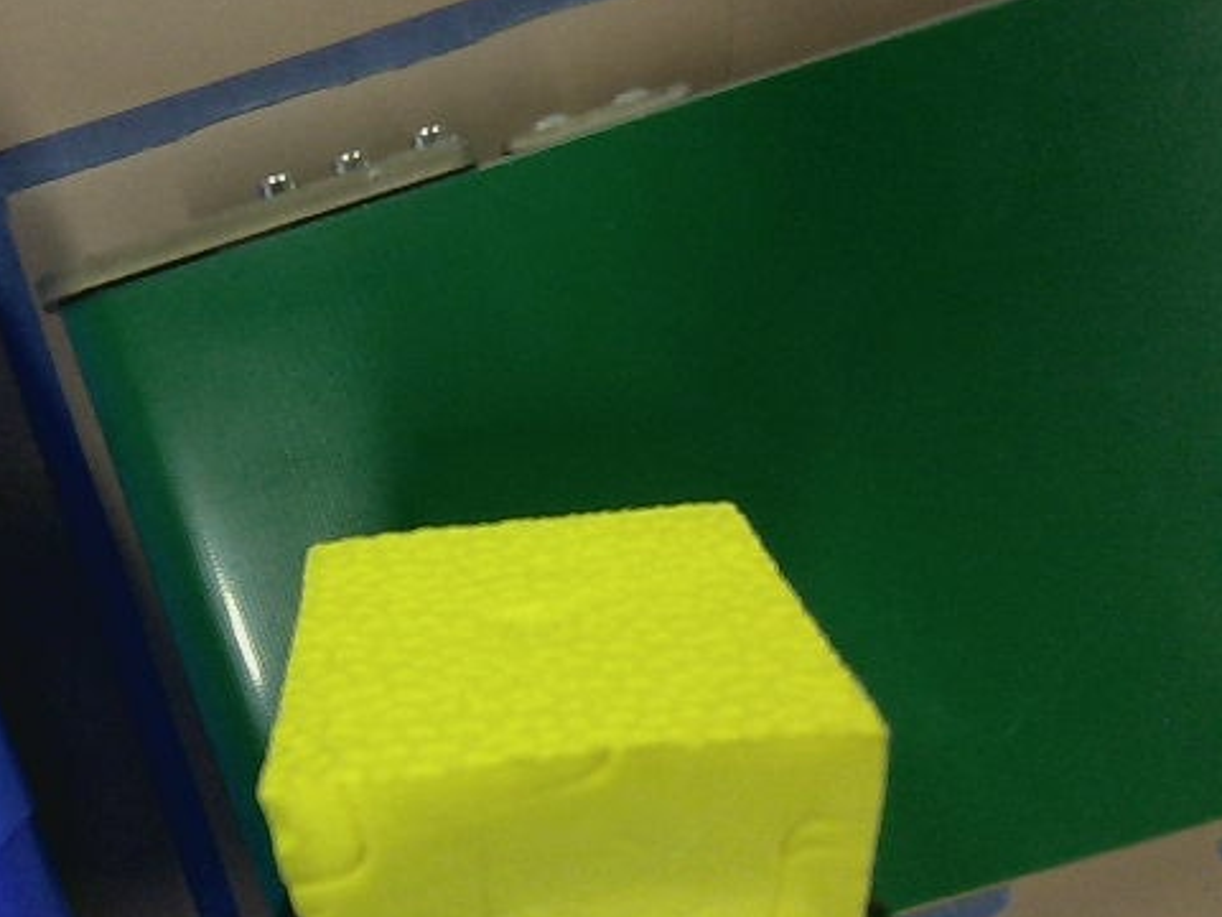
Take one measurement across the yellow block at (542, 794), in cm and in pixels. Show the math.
True span ≈ 6.5 cm
Endpoints: (260, 794), (879, 794)
Span in pixels = 879 - 260 = 619 px
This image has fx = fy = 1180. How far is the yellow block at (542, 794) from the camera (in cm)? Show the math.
Distance from the camera = focal length * true span / span in pixels = 1180 * 6.5 / 619 = 12.4 cm
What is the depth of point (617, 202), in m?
0.199
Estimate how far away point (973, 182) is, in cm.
19.8
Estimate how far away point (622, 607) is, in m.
0.146
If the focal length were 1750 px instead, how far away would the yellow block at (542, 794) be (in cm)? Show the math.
Distance from the camera = focal length * true span / span in pixels = 1750 * 6.5 / 619 = 18.4 cm
